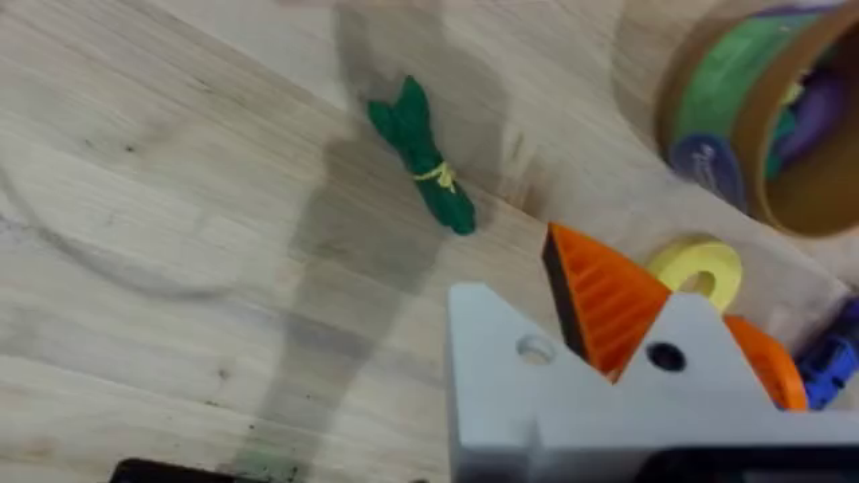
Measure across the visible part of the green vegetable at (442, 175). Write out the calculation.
True span ≈ 9.6 cm
Edge pixels: (395, 102), (476, 226)
Span in the image = √((476 − 395)² + (226 − 102)²) = 148 px
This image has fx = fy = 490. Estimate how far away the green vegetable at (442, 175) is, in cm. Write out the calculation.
Distance = focal length × true span / span in the image = 490 × 9.6 / 148 = 31.8 cm
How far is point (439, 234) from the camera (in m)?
0.341
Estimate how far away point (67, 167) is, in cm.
27.0
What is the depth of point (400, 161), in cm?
31.7
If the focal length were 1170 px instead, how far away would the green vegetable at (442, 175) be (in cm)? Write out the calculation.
Distance = focal length × true span / span in the image = 1170 × 9.6 / 148 = 75.9 cm
